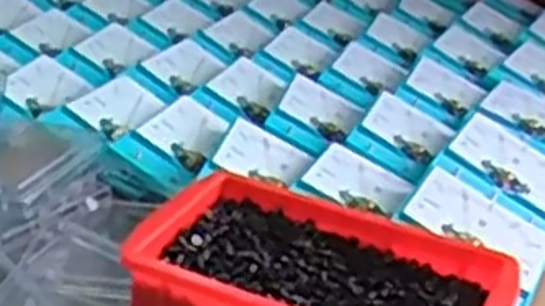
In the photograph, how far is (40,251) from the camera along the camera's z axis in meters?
0.63

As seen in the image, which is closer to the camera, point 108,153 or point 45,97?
point 108,153

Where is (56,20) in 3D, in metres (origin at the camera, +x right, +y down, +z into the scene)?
(-0.193, -0.119, 0.927)

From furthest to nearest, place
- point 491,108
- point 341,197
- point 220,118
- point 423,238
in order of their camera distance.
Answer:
1. point 491,108
2. point 220,118
3. point 341,197
4. point 423,238

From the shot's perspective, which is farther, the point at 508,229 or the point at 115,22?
the point at 115,22

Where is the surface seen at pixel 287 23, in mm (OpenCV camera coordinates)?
(14, -125, 1020)

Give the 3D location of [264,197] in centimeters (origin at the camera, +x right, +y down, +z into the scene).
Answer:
(-0.5, 2.8, 66.0)

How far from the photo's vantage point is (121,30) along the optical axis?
0.92 metres

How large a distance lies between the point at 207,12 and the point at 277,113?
9.28 inches

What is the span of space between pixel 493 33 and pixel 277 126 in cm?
38.5

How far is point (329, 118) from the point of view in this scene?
0.83m

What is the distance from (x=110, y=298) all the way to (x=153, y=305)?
55 millimetres

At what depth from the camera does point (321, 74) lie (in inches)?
35.19

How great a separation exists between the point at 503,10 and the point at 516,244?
51.7 centimetres

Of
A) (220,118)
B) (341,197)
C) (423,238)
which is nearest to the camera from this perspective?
(423,238)

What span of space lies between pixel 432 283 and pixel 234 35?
404 mm

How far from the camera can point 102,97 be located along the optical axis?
77.6 centimetres

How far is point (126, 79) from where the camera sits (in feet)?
2.62

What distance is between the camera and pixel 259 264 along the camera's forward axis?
612 millimetres

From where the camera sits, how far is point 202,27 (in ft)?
3.20

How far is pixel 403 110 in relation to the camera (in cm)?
84.0

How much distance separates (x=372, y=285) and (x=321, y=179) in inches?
4.65

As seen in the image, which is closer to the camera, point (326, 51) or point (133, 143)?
point (133, 143)
